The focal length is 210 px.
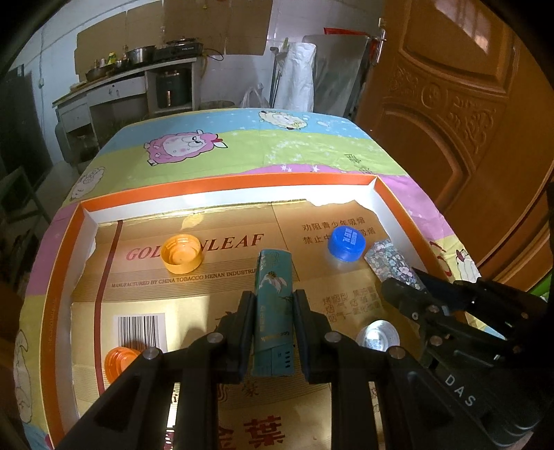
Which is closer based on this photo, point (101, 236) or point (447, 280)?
point (447, 280)

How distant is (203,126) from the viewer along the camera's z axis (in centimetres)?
30.9

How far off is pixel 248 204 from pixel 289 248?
5.8cm

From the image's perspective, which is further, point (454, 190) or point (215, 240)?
point (454, 190)

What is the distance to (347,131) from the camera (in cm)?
37.2

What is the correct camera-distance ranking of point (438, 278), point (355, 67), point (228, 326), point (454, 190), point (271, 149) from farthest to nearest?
point (355, 67)
point (454, 190)
point (271, 149)
point (438, 278)
point (228, 326)

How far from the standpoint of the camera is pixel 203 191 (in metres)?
0.167

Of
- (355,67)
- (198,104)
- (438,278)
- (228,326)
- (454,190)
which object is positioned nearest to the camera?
(228,326)

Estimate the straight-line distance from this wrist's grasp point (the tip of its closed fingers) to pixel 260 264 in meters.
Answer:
0.022

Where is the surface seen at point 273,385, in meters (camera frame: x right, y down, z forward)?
(-0.001, 0.082, 0.102)

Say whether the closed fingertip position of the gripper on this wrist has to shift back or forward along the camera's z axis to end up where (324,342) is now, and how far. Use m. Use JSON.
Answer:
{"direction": "back", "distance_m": 0.057}

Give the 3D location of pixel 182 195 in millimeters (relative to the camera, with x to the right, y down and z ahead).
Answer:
(-77, -39, 164)

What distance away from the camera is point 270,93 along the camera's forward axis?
1.455 m

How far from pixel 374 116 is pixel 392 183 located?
678mm

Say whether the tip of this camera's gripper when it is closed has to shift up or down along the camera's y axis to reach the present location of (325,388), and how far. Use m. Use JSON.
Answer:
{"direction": "down", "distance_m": 0.053}

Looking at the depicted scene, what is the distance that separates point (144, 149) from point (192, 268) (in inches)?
9.42

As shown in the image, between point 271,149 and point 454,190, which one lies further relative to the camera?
point 454,190

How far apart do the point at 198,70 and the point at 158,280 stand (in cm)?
151.7

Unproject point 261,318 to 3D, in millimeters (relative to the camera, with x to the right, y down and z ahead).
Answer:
(-7, 40, 108)

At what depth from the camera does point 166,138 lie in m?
0.276

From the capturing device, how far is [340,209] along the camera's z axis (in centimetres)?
20.0

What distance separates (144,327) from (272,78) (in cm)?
196.0

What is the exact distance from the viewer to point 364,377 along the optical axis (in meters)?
0.054

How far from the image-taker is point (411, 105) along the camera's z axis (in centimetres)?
48.9

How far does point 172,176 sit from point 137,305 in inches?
6.11

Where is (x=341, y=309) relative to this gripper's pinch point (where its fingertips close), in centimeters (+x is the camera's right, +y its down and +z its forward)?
(4.5, 1.1, 0.4)

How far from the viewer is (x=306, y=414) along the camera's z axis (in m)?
0.092
